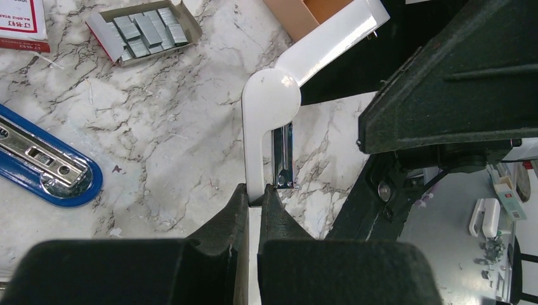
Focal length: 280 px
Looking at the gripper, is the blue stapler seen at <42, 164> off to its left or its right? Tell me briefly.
Looks like left.
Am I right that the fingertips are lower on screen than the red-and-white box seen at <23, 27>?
Yes.
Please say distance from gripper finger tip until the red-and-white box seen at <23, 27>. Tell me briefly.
Approximately 18.4 cm.
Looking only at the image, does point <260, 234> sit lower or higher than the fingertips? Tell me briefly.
Point <260, 234> is lower in the image.
